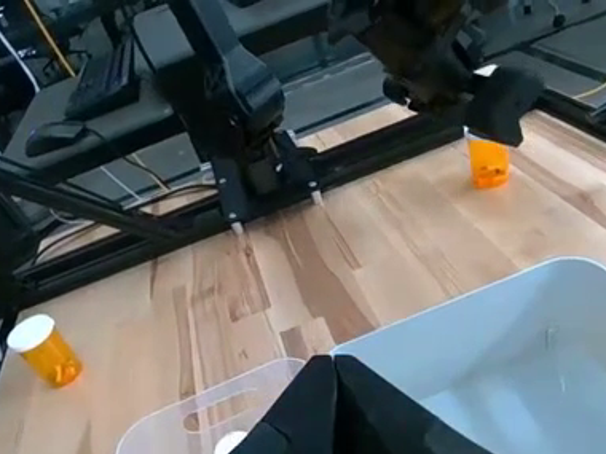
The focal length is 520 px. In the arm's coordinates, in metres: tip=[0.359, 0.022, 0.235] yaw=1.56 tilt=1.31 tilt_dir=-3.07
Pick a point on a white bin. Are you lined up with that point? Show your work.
White bin: at (522, 363)
Going straight down, the gripper lands: below the image
Gap right in the image ≈ 0.095 m
Gap up in the image ≈ 0.195 m
Image right, in the arm's axes = (cos(yaw), sin(yaw)) = (cos(1.56), sin(1.56)) = (0.011, 1.000)
Image up, in the arm's axes = (-sin(yaw), cos(yaw)) = (-1.000, 0.011)
Move = gap right * image right + gap up * image up = 0.095 * (0.011, 1.000) + 0.195 * (-1.000, 0.011) = (-0.194, 0.097) m
Goal = tip + move = (0.359, 0.022) + (-0.194, 0.097) = (0.165, 0.119) m
Length of the move = sqrt((-0.194)^2 + 0.097^2) = 0.217 m
Lined up (within 0.02 m)? 0.217 >= 0.02, so no
